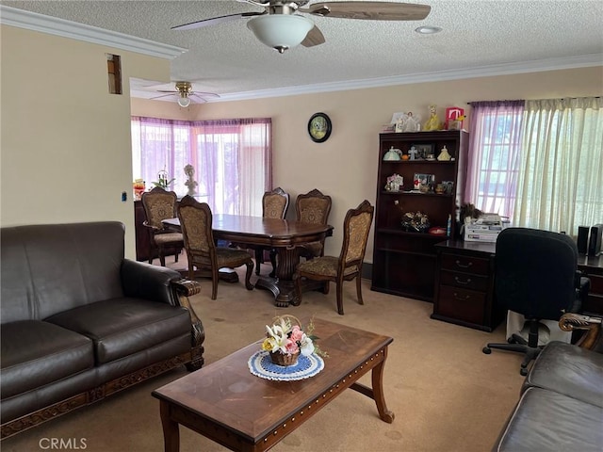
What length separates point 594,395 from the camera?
187 centimetres

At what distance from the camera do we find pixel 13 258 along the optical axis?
2703mm

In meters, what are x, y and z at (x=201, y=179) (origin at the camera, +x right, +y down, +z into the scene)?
(-1.65, -0.77, 7.11)

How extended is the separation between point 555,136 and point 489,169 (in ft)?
2.14

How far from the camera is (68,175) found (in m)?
3.36

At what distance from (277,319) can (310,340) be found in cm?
24

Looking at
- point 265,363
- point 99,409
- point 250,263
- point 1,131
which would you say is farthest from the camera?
point 250,263

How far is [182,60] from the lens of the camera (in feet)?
14.0

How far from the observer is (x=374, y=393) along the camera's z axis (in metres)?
2.44

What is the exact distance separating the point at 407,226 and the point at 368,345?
2.68 meters

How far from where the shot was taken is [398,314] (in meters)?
4.20

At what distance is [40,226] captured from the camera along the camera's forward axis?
2951 millimetres

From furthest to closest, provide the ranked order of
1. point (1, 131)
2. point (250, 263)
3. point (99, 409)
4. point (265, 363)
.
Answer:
point (250, 263) > point (1, 131) > point (99, 409) > point (265, 363)

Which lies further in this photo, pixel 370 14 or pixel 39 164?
pixel 39 164

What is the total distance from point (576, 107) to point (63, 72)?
4.33m

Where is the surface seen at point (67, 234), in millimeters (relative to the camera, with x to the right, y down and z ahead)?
(-1646, 56, 3033)

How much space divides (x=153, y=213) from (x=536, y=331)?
455 centimetres

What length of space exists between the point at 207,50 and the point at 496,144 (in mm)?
2945

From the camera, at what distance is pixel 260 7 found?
2.31m

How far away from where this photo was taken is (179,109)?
6.96m

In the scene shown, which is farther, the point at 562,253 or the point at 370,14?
the point at 562,253

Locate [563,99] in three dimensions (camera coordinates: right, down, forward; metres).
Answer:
(2.41, -1.16, 3.96)
